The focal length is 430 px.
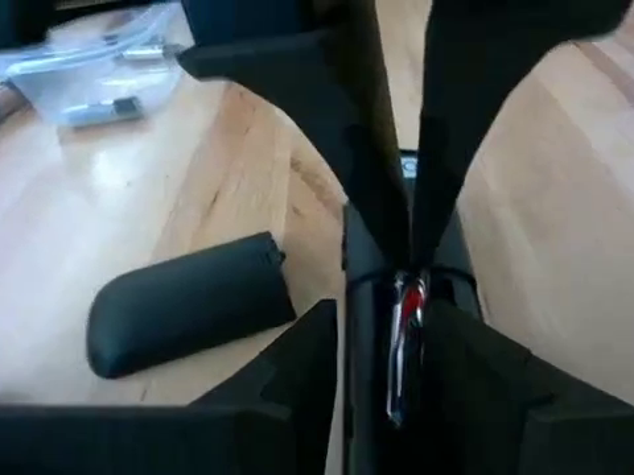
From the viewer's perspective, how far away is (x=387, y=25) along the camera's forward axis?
0.330 m

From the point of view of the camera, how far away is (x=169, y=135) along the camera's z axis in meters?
0.250

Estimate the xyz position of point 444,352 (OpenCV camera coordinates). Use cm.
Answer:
(2.6, 2.4, 8.7)

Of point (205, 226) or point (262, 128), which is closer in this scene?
point (205, 226)

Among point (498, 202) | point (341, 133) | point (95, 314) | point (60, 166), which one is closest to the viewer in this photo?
point (341, 133)

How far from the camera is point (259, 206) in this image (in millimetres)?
192

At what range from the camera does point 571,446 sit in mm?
46

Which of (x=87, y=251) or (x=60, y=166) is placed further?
(x=60, y=166)

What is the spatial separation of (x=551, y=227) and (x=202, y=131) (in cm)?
18.7

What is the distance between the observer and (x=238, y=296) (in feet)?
0.481

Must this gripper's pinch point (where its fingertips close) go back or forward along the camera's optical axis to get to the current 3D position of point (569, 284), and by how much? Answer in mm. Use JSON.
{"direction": "forward", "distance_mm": 31}

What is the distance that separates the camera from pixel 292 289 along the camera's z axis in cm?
15.6

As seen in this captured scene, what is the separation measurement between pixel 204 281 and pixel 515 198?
0.420 feet

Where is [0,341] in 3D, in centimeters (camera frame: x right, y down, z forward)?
(-11.3, 3.7, 15.8)

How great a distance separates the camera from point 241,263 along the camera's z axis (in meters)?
0.154

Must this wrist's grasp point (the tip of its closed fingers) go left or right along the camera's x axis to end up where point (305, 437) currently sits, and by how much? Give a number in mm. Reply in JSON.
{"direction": "left", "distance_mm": 18}

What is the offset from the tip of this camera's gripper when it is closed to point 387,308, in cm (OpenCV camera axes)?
(0.3, -0.1, 0.5)

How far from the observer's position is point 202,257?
0.160 m

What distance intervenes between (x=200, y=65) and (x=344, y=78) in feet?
0.090

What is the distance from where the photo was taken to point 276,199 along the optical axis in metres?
0.194

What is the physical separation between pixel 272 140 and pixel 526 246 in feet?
0.452

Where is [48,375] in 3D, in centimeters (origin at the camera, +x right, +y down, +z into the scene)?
(-8.8, 4.5, 14.4)

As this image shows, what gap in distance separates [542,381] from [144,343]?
0.120 meters

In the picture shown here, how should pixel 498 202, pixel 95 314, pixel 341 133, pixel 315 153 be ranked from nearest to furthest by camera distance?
1. pixel 341 133
2. pixel 95 314
3. pixel 498 202
4. pixel 315 153

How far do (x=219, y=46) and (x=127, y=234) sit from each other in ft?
0.437

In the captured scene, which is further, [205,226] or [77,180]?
[77,180]

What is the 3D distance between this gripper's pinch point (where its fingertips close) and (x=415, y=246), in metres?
0.022
